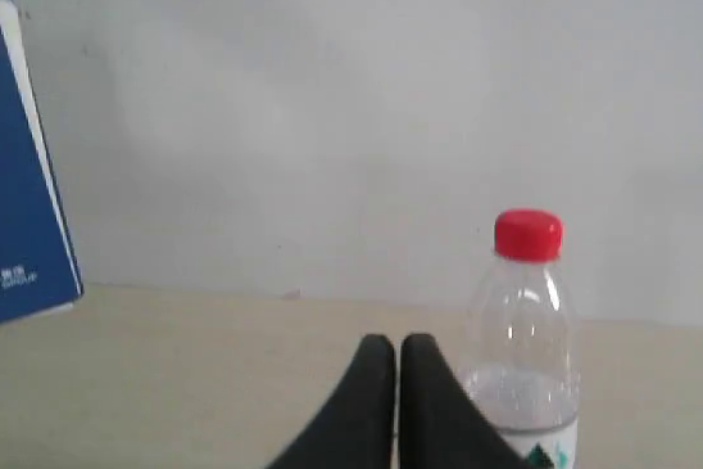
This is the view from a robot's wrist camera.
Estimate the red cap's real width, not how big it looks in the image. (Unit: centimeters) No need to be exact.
3 cm

